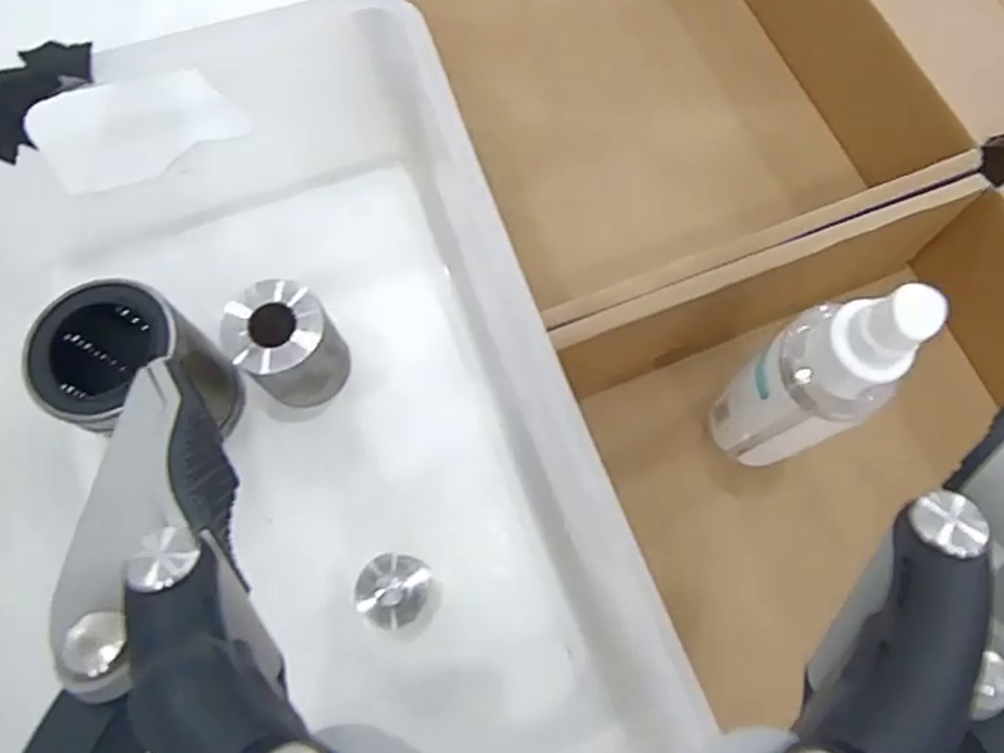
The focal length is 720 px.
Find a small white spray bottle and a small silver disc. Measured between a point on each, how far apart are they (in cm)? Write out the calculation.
Small white spray bottle: pixel (830, 381), depth ≈ 21.5 cm
Small silver disc: pixel (399, 587), depth ≈ 23.5 cm
Difference across the image ≈ 15.3 cm
Depth difference = 23.5 − 21.5 = 2.0 cm
Straight-line distance = √(difference across the image² + depth difference²) = √(15.3² + 2.0²) = 15.4 cm
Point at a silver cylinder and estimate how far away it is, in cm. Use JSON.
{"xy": [286, 335], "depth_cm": 27.0}
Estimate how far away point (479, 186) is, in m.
0.238
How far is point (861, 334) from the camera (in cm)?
20.1
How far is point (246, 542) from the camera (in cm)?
28.1
